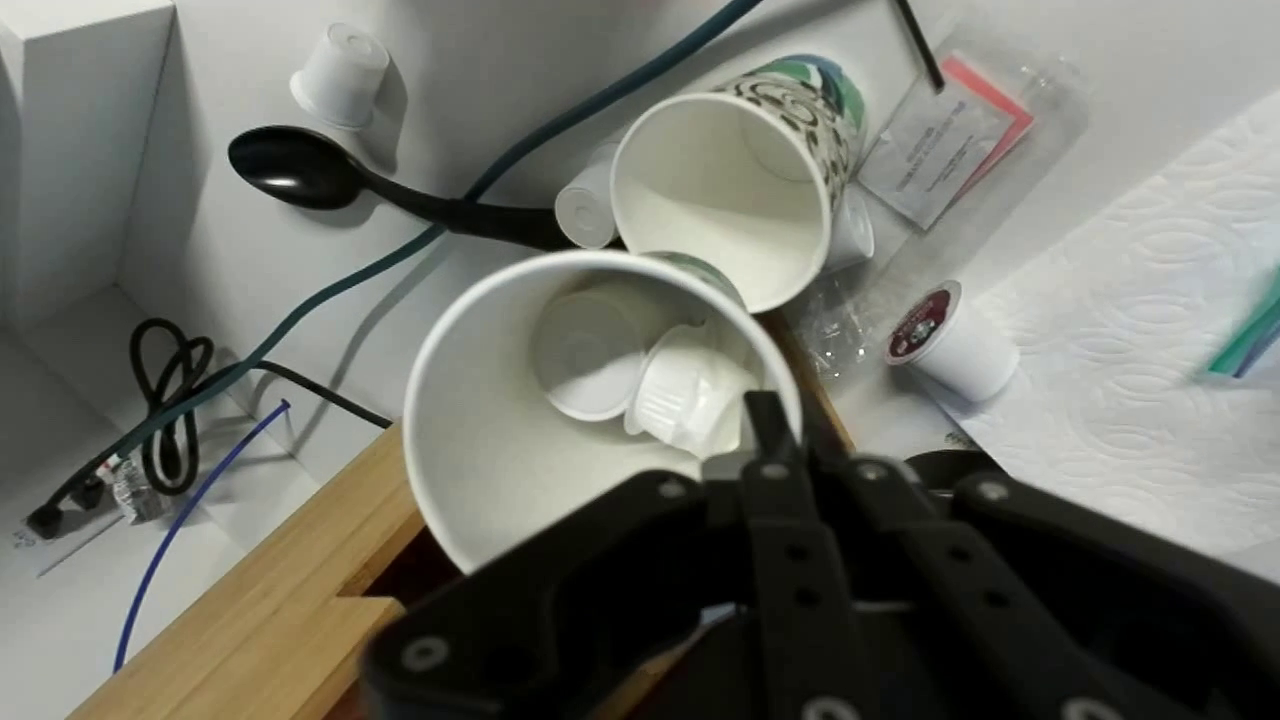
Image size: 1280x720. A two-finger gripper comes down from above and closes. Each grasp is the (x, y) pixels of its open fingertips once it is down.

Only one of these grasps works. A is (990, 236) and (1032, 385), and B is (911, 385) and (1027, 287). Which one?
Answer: B

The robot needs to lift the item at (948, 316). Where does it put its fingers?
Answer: [[884, 377], [1029, 289]]

